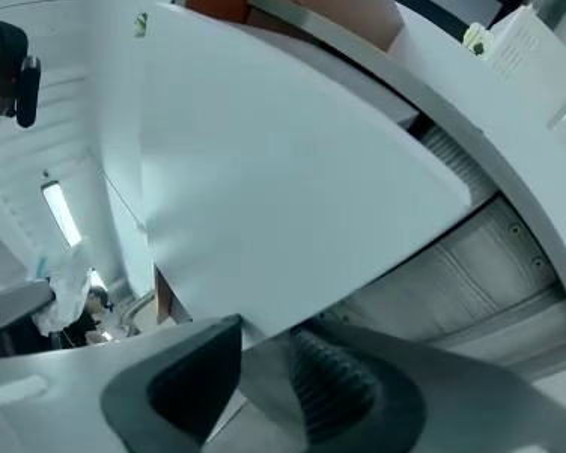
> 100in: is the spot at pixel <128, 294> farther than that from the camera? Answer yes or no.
Yes.
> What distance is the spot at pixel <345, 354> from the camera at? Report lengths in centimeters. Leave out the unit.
7.2
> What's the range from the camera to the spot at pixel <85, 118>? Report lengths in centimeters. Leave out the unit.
156.7
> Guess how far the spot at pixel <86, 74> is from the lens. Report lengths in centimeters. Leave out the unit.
119.8
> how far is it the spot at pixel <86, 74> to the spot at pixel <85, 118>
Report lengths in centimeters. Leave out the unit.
52.6
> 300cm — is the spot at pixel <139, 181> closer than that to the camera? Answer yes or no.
Yes.
